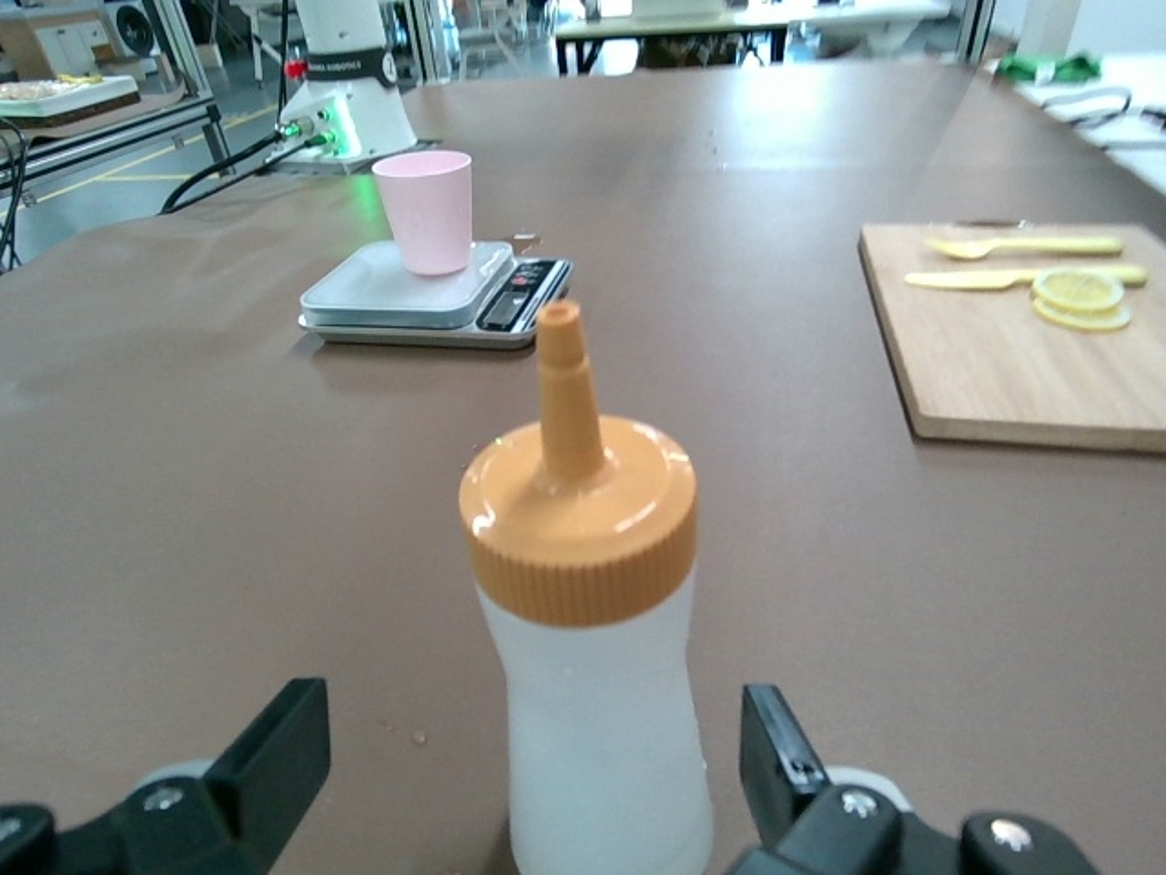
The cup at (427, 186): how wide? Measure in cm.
About 6.5 centimetres.
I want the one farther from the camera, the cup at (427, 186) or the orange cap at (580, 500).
The cup.
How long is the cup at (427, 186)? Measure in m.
About 0.100 metres.
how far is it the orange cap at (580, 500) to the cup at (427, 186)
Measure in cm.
About 44.8 centimetres.
